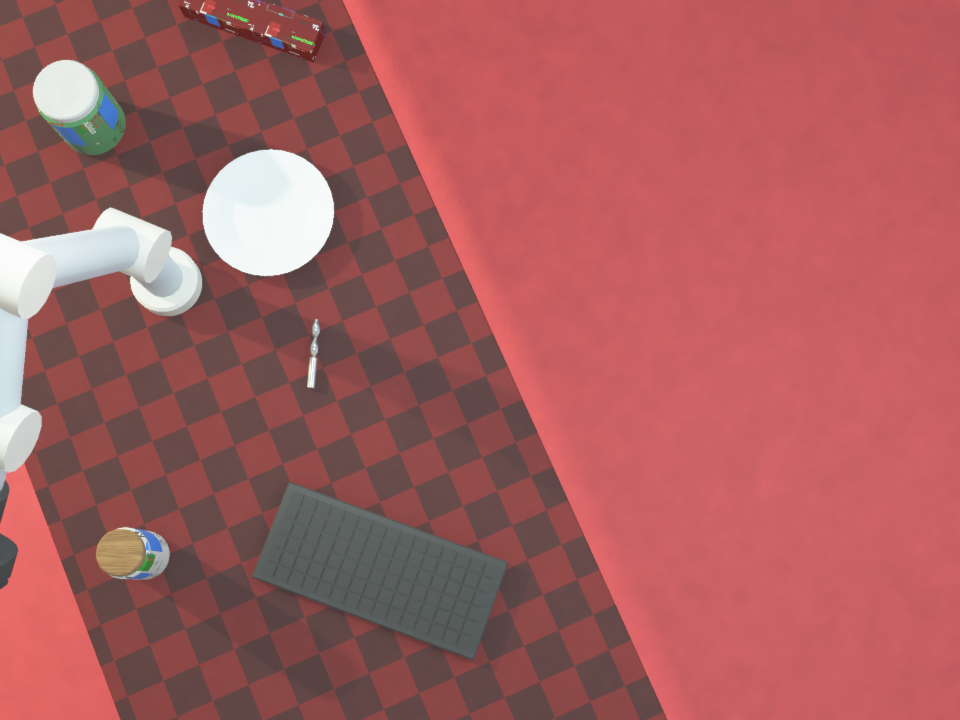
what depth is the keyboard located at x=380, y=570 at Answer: About 1.58 m.
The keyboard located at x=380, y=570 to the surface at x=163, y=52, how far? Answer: About 0.77 m.
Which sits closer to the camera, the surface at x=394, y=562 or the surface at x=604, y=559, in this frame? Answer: The surface at x=394, y=562.
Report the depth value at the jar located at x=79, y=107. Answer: About 1.57 m.
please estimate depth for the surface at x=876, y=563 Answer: About 2.33 m.
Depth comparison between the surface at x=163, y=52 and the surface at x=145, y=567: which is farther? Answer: The surface at x=163, y=52.
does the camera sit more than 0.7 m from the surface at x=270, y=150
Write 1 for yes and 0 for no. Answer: 1
